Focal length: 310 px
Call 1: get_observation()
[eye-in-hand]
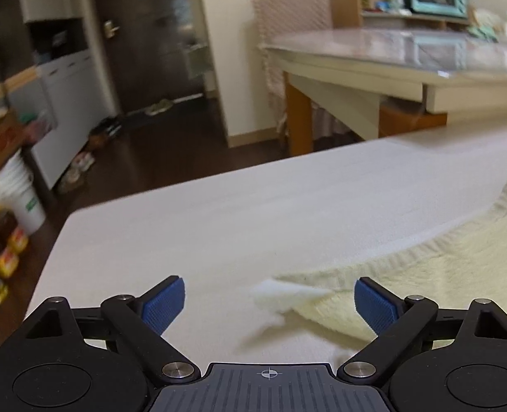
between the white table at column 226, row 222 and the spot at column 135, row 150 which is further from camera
The spot at column 135, row 150.

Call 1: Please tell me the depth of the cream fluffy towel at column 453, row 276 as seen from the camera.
17.0 cm.

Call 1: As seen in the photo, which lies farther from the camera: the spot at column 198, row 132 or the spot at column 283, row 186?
The spot at column 198, row 132.

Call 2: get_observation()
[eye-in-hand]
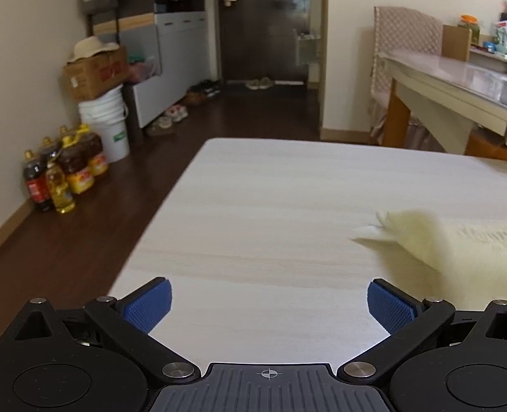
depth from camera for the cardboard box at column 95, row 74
149.2 cm.

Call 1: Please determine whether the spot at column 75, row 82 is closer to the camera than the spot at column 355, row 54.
No.

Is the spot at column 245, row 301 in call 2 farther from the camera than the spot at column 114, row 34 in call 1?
No.

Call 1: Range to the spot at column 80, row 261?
26.8 cm.

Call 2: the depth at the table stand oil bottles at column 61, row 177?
138.9 cm.

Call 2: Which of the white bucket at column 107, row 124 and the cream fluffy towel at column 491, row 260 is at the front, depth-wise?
The cream fluffy towel.

